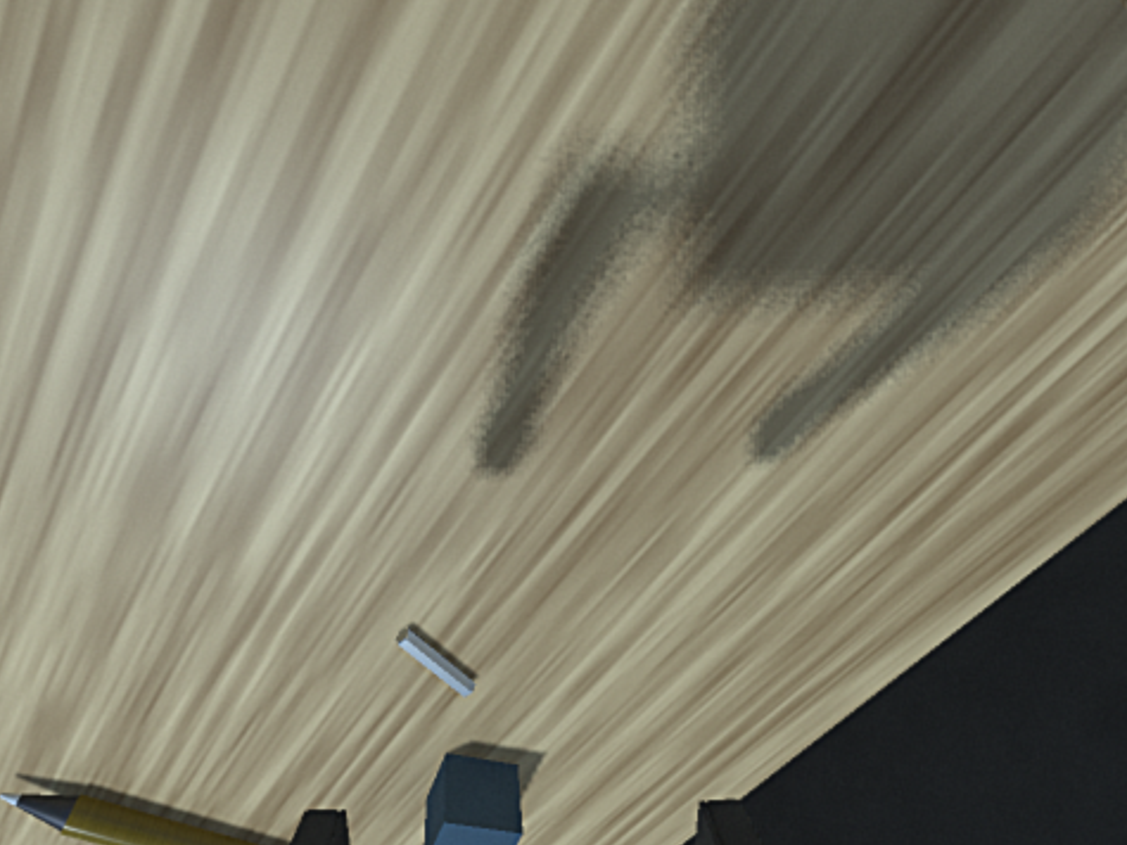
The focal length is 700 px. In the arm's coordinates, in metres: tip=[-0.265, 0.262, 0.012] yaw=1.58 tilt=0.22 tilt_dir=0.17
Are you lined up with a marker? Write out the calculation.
Marker: pixel (153, 836)
Spot straight below the gripper: (500, 535)
Offset right in the picture ≈ -0.139 m
Offset up in the picture ≈ -0.128 m
Picture right, in the arm's axes = (cos(yaw), sin(yaw)) = (cos(1.58), sin(1.58)) = (-0.009, 1.000)
Picture up, in the arm's axes = (-sin(yaw), cos(yaw)) = (-1.000, -0.009)
Move = offset right · picture right + offset up · picture up = -0.139 · (-0.009, 1.000) + (-0.128) · (-1.000, -0.009) = (0.129, -0.138) m
Target = tip + move = (-0.265, 0.262) + (0.129, -0.138) = (-0.136, 0.124) m
Length of the move = √(0.129² + (-0.138)²) = 0.189 m
Lined up (within 0.02 m)? 0.189 ≥ 0.02, so no
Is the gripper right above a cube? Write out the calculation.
Cube: pixel (473, 817)
Spot straight below the gripper: (500, 535)
Offset right in the picture ≈ -0.013 m
Offset up in the picture ≈ -0.106 m
Picture right, in the arm's axes = (cos(yaw), sin(yaw)) = (cos(1.58), sin(1.58)) = (-0.009, 1.000)
Picture up, in the arm's axes = (-sin(yaw), cos(yaw)) = (-1.000, -0.009)
Move = offset right · picture right + offset up · picture up = -0.013 · (-0.009, 1.000) + (-0.106) · (-1.000, -0.009) = (0.106, -0.012) m
Target = tip + move = (-0.265, 0.262) + (0.106, -0.012) = (-0.159, 0.250) m
Length of the move = √(0.106² + (-0.012)²) = 0.107 m
Lined up (within 0.02 m)? 0.107 ≥ 0.02, so no
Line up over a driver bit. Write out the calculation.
Driver bit: pixel (435, 661)
Spot straight below the gripper: (500, 535)
Offset right in the picture ≈ -0.023 m
Offset up in the picture ≈ -0.047 m
Picture right, in the arm's axes = (cos(yaw), sin(yaw)) = (cos(1.58), sin(1.58)) = (-0.009, 1.000)
Picture up, in the arm's axes = (-sin(yaw), cos(yaw)) = (-1.000, -0.009)
Move = offset right · picture right + offset up · picture up = -0.023 · (-0.009, 1.000) + (-0.047) · (-1.000, -0.009) = (0.047, -0.023) m
Target = tip + move = (-0.265, 0.262) + (0.047, -0.023) = (-0.218, 0.239) m
Length of the move = √(0.047² + (-0.023)²) = 0.052 m
Lined up to begin with (within 0.02 m)? 0.052 ≥ 0.02, so no
